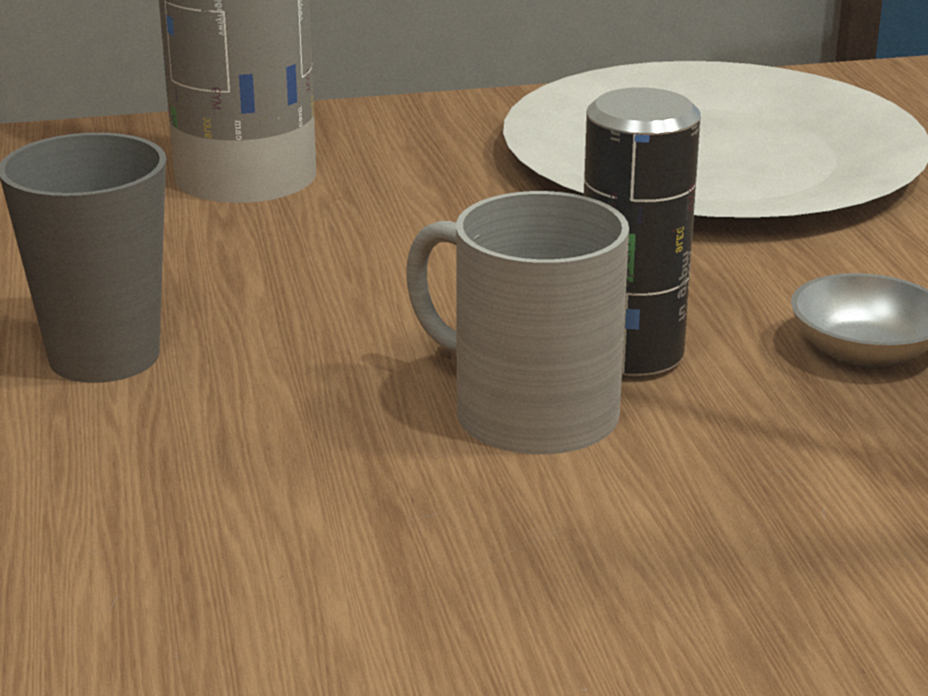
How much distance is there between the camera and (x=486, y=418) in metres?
0.787

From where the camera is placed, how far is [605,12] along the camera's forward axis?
3.330 m

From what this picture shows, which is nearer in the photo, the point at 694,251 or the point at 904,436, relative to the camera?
the point at 904,436

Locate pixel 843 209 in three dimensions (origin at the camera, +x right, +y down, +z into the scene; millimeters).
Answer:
(225, -82, 1028)

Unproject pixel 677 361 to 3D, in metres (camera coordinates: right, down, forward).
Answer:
(0.105, 0.006, 0.851)

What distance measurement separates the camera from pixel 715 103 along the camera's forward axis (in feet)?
3.833

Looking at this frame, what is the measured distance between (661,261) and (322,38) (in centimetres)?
259.4

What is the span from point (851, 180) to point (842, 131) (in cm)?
8.6

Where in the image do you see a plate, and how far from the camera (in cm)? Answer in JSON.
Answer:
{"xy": [745, 135], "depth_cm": 112.2}

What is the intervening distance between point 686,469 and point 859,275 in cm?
18.4

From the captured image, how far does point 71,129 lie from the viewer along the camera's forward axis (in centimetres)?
114.3

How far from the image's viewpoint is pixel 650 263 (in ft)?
2.669

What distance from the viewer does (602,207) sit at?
79.3 centimetres

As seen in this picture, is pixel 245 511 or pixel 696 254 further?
pixel 696 254

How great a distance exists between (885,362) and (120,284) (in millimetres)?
370

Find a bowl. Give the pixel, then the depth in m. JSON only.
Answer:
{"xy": [864, 318], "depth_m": 0.891}

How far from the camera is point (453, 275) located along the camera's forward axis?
3.112ft

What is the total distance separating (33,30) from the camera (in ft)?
10.768

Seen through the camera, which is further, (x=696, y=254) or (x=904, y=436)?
(x=696, y=254)
